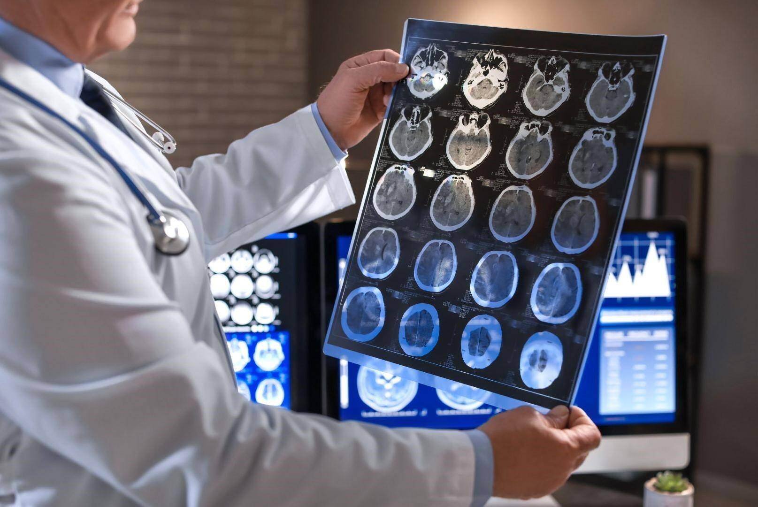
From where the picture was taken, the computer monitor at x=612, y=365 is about 1.94 meters away.
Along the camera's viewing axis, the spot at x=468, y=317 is 1.48 meters out.
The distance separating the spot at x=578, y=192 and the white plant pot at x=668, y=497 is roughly 0.69 meters.
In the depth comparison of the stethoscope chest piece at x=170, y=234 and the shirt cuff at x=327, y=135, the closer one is the stethoscope chest piece.
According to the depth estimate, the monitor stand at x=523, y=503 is 2.00 meters from the camera.
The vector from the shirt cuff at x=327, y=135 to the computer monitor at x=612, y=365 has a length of 0.64 meters.
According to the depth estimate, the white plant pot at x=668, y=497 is 1.88 meters from the camera.
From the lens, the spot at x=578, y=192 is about 1.43 meters away.
